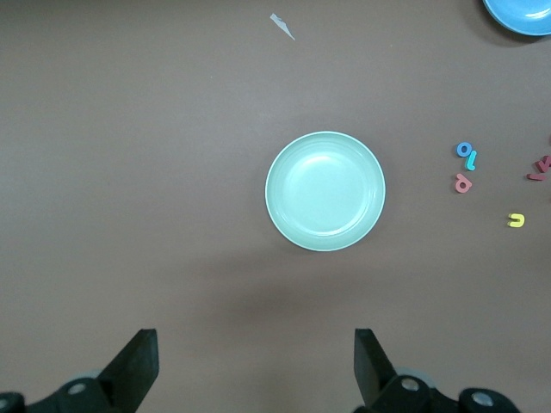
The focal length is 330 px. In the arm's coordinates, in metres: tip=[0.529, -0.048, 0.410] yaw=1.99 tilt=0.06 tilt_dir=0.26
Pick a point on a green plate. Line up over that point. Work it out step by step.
Green plate: at (325, 191)
Going straight down, the gripper lands at: (274, 214)
Gap right in the image ≈ 0.088 m
Gap up in the image ≈ 0.034 m
Image right, in the arm's axes = (cos(yaw), sin(yaw)) = (cos(1.99), sin(1.99)) = (-0.407, 0.913)
Image up, in the arm's axes = (-sin(yaw), cos(yaw)) = (-0.913, -0.407)
Move = gap right × image right + gap up × image up = 0.088 × (-0.407, 0.913) + 0.034 × (-0.913, -0.407) = (-0.067, 0.067) m
New position = tip + move = (0.529, -0.048) + (-0.067, 0.067) = (0.462, 0.019) m
Length of the move = √((-0.067)² + 0.067²) = 0.095 m
Lined up before the move (within 0.02 m)? 0.095 ≥ 0.02, so no
